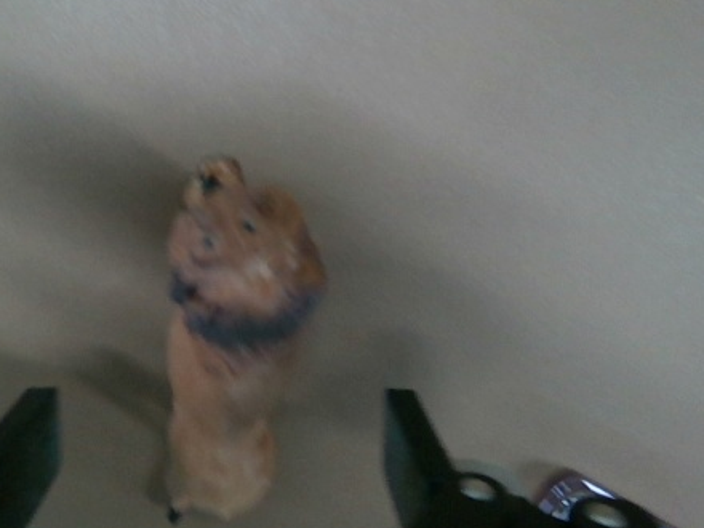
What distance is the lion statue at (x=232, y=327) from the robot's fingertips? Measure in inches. 2 in
